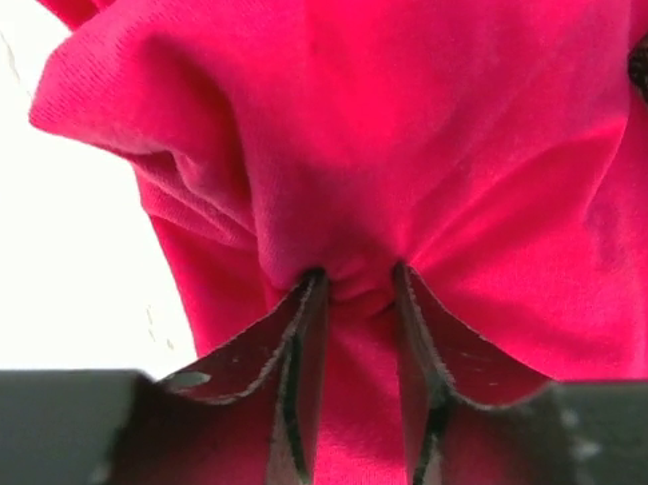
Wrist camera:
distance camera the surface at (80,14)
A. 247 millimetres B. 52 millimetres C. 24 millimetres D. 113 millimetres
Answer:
D
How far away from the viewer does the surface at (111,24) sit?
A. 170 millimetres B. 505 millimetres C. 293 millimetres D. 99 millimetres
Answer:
D
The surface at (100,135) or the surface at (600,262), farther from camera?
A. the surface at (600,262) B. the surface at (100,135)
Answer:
A
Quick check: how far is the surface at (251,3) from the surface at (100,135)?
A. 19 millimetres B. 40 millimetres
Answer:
B
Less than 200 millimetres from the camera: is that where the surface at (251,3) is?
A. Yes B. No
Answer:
A
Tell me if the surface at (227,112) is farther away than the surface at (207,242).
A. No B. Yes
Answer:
A
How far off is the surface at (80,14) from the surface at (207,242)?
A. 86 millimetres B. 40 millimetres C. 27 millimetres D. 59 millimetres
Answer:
D
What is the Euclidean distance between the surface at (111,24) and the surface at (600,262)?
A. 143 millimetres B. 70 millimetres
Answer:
A
